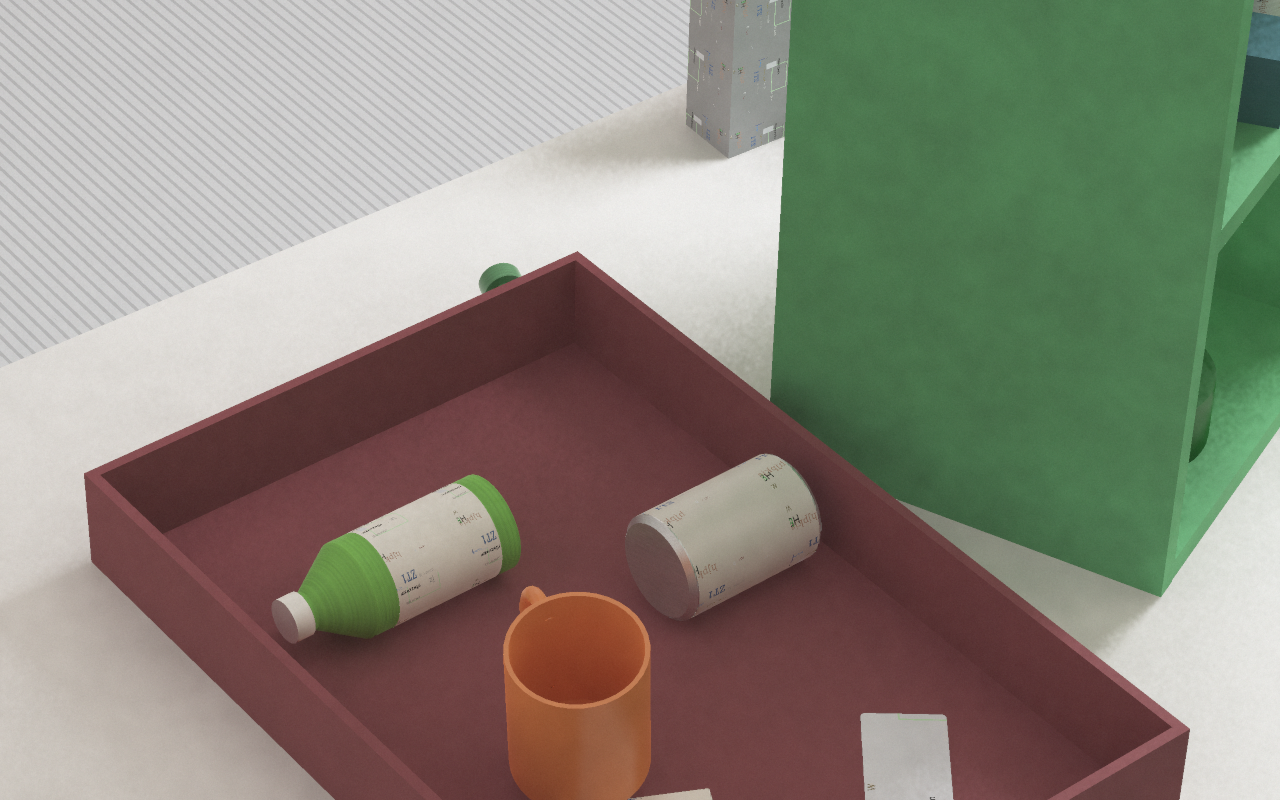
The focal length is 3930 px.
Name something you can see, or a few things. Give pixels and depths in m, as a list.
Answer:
- bottle (404, 563): 2.478 m
- can (723, 536): 2.494 m

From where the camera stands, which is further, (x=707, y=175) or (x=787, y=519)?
(x=707, y=175)

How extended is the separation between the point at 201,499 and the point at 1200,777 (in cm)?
67.7

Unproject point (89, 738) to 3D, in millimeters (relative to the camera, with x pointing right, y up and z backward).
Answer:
(-341, -210, -2435)

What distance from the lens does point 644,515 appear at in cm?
250.2

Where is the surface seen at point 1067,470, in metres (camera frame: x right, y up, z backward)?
(0.276, -0.046, -2.540)

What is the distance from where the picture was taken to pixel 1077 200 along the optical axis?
7.921 ft

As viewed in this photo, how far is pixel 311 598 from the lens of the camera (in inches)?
97.12

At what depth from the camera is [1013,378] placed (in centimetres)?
252.0

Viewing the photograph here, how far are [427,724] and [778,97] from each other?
0.688m

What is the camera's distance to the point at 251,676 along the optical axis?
2.427 meters

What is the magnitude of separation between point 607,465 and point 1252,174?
488mm

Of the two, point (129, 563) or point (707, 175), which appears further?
point (707, 175)

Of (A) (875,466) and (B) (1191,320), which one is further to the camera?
(A) (875,466)

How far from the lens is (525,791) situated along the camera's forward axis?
236.5cm

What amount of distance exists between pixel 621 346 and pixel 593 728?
0.468 m

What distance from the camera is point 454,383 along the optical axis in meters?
2.693

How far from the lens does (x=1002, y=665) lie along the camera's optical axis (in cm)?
247.6
